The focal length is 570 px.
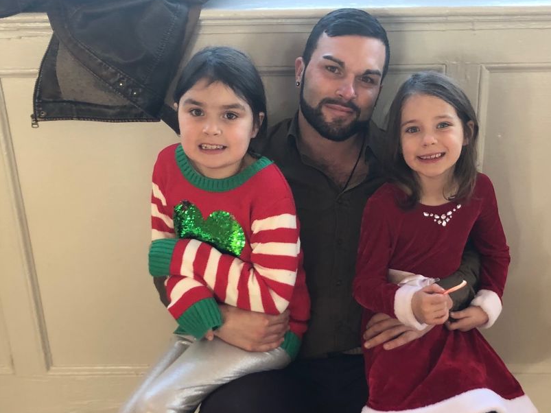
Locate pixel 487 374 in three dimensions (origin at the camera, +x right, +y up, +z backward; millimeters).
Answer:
(436, -346, -1152)

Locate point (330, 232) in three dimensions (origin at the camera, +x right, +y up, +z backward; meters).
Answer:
(0.13, -0.06, -1.33)

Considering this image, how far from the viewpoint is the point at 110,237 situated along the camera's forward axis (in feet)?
5.14

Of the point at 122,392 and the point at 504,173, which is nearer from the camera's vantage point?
the point at 504,173

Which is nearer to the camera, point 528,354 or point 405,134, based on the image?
point 405,134

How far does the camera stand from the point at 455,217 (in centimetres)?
119

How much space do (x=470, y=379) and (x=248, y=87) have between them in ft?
2.39

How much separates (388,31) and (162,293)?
0.81 meters

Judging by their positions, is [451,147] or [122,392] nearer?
[451,147]

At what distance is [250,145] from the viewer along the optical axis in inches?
53.8

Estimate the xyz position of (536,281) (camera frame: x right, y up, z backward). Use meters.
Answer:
(0.72, -0.21, -1.53)

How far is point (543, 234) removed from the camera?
58.4 inches

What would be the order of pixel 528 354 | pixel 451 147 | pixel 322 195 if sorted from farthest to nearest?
1. pixel 528 354
2. pixel 322 195
3. pixel 451 147

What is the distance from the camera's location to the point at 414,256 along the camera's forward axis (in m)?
1.20

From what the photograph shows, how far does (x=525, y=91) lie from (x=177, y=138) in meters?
0.88

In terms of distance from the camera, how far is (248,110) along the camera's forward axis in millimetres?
1163

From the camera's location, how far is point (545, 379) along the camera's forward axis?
5.31ft

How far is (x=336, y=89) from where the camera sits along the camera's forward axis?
1.24 metres

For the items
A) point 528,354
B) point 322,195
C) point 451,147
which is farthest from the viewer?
point 528,354

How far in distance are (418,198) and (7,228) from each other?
3.59 ft

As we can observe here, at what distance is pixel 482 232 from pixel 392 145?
30 cm

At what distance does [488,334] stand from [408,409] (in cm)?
63

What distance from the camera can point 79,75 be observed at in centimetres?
133
